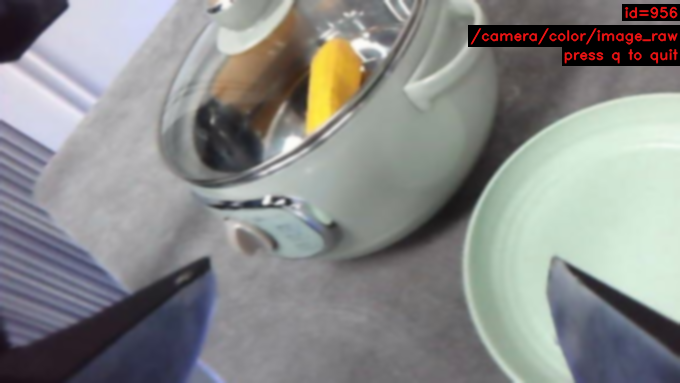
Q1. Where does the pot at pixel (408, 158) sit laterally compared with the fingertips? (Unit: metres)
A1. right by 0.018

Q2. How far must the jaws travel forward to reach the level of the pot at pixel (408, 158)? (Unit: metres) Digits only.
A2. 0.205

